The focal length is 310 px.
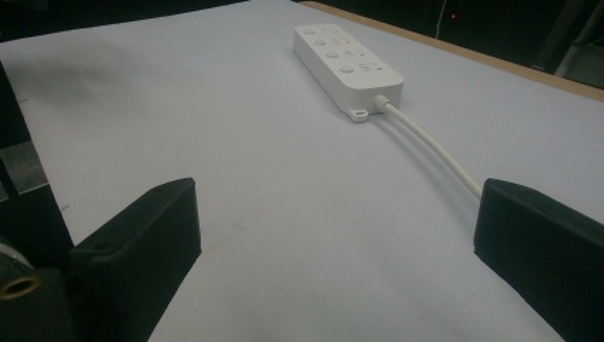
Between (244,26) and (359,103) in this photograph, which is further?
(244,26)

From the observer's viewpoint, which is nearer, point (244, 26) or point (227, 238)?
point (227, 238)

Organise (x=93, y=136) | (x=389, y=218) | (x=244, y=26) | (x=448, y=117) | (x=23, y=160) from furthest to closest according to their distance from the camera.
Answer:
(x=244, y=26)
(x=448, y=117)
(x=93, y=136)
(x=23, y=160)
(x=389, y=218)

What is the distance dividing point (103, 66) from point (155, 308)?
1.359ft

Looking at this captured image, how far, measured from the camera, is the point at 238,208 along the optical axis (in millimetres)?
217

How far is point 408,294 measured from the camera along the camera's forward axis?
0.572 feet

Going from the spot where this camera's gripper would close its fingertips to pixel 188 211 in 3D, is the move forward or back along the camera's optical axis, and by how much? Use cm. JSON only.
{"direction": "back", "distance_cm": 3.0}

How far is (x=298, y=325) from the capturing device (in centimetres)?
15.9

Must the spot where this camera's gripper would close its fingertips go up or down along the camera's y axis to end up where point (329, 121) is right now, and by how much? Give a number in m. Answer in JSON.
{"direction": "up", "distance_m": 0.055}

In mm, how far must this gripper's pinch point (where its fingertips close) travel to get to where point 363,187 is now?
133

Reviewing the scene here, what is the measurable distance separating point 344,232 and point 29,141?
0.913 ft

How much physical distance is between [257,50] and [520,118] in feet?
1.11

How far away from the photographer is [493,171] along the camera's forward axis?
26.0 centimetres

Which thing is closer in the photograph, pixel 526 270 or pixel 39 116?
pixel 526 270

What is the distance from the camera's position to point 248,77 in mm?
374

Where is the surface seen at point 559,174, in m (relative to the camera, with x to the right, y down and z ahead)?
(0.217, 0.003, 0.259)

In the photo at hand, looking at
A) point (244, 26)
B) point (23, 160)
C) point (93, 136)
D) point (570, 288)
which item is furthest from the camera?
point (244, 26)

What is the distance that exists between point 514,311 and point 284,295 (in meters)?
0.13

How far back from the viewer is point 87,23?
0.52m

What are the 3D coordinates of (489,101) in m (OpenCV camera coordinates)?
(0.215, -0.079, 0.352)

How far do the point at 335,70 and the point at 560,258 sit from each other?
28.8 cm

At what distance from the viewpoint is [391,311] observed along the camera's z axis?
0.17 meters

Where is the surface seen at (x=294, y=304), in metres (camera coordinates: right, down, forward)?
(-0.004, 0.072, 0.168)

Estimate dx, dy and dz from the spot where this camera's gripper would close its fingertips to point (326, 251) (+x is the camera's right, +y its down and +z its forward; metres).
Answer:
(0.007, 0.044, 0.082)

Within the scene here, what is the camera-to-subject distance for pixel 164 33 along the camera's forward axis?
481mm

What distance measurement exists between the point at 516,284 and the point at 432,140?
0.609 ft

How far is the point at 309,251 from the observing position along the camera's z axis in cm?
19.3
